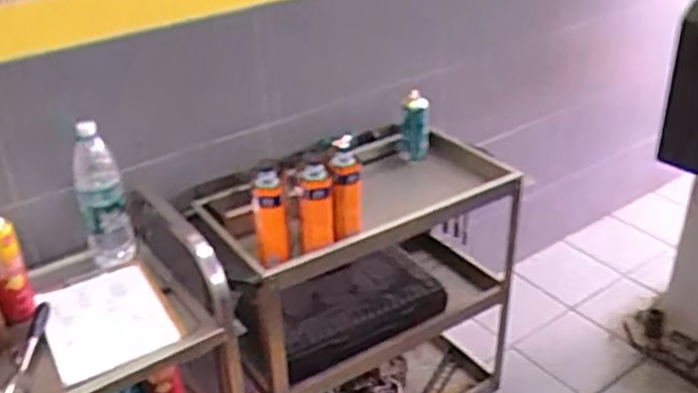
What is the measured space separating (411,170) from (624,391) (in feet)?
3.237

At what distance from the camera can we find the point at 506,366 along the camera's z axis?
2323 mm

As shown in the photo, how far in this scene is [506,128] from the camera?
2471 millimetres

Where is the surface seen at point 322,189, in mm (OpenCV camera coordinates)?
(-53, -15, 1422)

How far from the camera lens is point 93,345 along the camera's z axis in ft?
4.392

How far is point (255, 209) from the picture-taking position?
140.2cm

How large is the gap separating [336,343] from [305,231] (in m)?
0.329

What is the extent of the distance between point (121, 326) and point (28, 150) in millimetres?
409

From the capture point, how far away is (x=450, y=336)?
88.37 inches

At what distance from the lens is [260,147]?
1.657 metres

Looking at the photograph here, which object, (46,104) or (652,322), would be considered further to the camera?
(652,322)

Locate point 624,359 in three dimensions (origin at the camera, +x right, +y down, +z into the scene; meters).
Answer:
(0.906, 0.536, 2.338)

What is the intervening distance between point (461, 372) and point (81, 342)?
3.841ft

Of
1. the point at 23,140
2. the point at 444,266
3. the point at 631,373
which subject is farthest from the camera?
the point at 631,373

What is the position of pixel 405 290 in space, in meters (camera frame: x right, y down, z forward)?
(0.141, 0.237, 1.783)

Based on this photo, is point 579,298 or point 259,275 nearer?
point 259,275

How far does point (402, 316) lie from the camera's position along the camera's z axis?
5.693 ft

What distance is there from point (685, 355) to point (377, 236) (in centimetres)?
128.1

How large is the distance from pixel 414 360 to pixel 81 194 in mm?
1141

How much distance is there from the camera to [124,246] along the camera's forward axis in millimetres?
1589

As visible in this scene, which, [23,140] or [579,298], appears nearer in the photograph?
[23,140]

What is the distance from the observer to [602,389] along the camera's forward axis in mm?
2198

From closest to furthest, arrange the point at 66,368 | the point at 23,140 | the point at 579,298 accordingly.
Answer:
the point at 66,368 → the point at 23,140 → the point at 579,298
